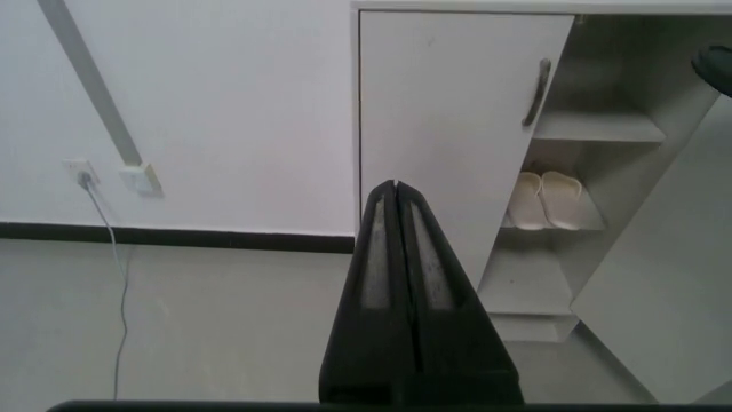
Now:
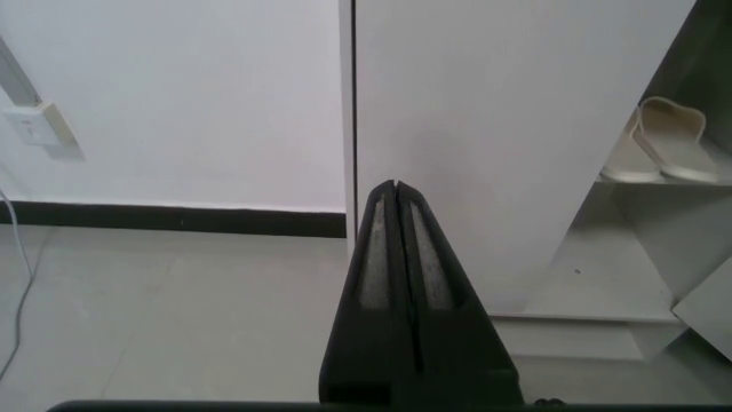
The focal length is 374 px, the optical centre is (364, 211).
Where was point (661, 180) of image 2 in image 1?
[549, 227]
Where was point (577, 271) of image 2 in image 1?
[511, 281]
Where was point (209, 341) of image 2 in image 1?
[259, 329]
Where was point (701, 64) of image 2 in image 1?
[587, 147]
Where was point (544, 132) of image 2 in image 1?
[465, 211]
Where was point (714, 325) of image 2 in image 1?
[589, 316]
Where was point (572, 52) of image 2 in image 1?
[472, 177]
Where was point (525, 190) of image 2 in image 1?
[460, 238]
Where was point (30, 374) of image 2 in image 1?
[139, 350]
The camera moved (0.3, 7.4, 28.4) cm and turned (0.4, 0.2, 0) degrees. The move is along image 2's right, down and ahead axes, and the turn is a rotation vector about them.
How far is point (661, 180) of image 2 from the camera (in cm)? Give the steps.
Same point in image 1: (549, 227)
Lens distortion: small
Without the rotation = (549, 227) rotated by (-0.4, -0.2, 0) degrees = (547, 230)
Parallax in x = 547 − 661 = -114 px
Pixels from centre = 547 − 364 = 183 px
Depth = (focal length × move right − pixels from centre × move ahead) ÷ parallax = (374 × 0.3 − 183 × 28.4) ÷ (-114) = (112.2 − 5197.2) ÷ (-114) = -5085 ÷ (-114) = 44.6 cm
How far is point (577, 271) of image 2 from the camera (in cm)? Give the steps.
Same point in image 1: (511, 281)
Lens distortion: small
Without the rotation = (511, 281) rotated by (-0.4, -0.2, 0) degrees = (510, 284)
Parallax in x = 510 − 577 = -67 px
Pixels from centre = 510 − 364 = 146 px
Depth = (focal length × move right − pixels from centre × move ahead) ÷ parallax = (374 × 0.3 − 146 × 28.4) ÷ (-67) = (112.2 − 4146.4) ÷ (-67) = -4034.2 ÷ (-67) = 60.2 cm
